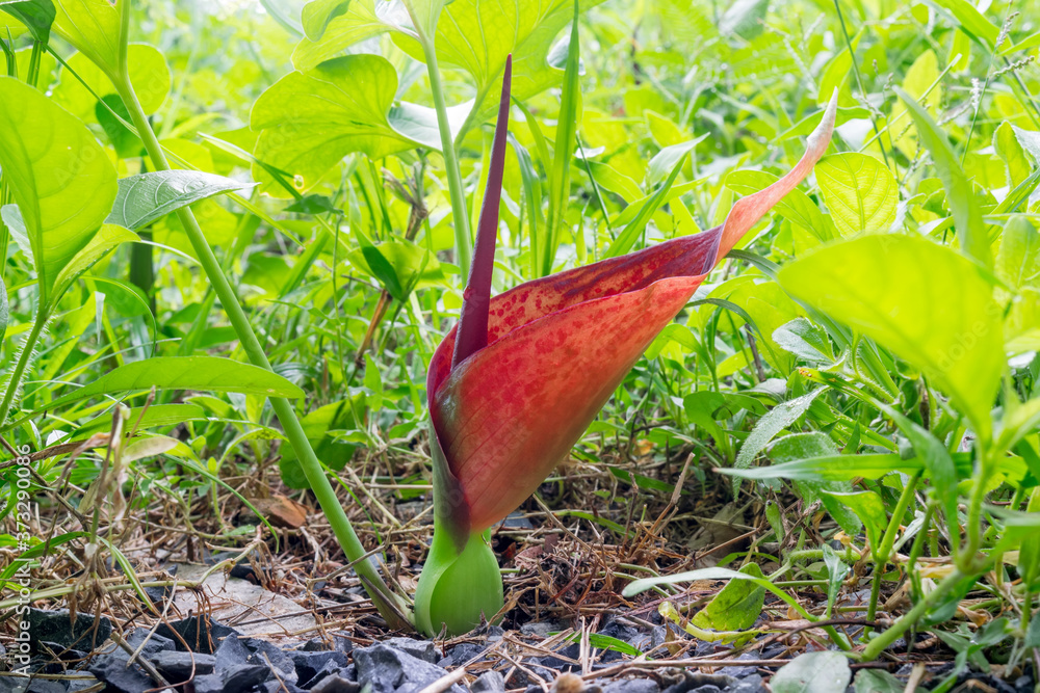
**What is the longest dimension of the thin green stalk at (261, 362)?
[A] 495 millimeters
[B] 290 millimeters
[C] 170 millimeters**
[C] 170 millimeters

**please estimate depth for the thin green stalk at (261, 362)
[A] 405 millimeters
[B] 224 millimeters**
[B] 224 millimeters

